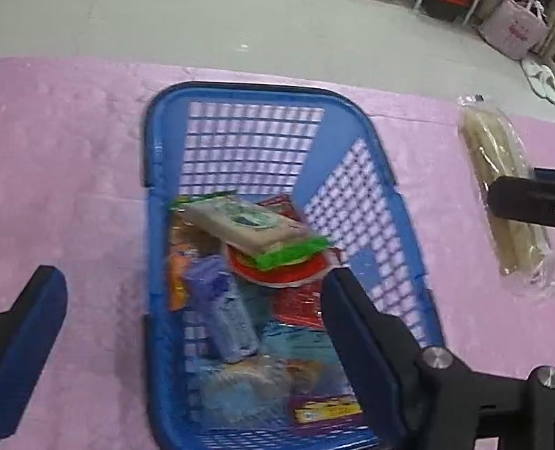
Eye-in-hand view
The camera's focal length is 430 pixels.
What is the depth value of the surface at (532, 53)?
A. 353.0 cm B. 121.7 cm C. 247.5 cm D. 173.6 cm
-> D
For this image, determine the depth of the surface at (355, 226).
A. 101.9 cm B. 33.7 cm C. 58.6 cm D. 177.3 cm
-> B
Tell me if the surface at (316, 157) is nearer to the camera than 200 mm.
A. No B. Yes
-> A
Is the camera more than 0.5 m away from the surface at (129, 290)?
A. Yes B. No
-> B
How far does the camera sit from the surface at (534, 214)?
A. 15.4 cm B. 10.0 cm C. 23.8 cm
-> A
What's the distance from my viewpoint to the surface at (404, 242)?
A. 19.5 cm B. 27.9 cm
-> B
